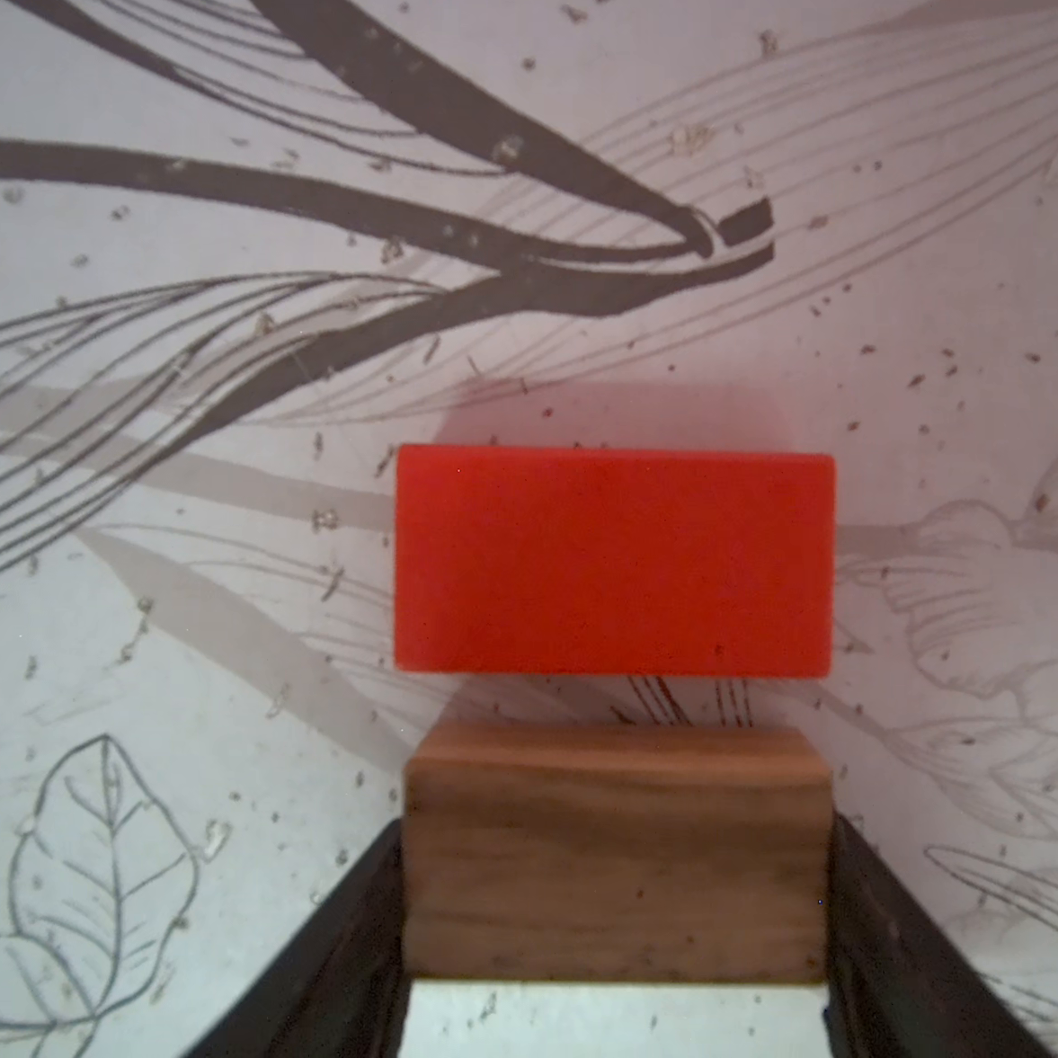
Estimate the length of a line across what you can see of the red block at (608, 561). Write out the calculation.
True size ≈ 6.0 cm
Endpoints: (395, 558), (834, 566)
Size in the image = √((834 - 395)² + (566 - 558)²) = 439 px
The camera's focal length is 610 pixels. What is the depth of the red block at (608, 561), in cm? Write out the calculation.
Distance from the camera = focal length × true size / size in the image = 610 × 6.0 / 439 = 8.3 cm
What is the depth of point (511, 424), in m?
0.097
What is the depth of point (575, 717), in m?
0.099
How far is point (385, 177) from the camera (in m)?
0.095
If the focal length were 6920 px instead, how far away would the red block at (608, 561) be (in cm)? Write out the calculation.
Distance from the camera = focal length × true size / size in the image = 6920 × 6.0 / 439 = 94.6 cm
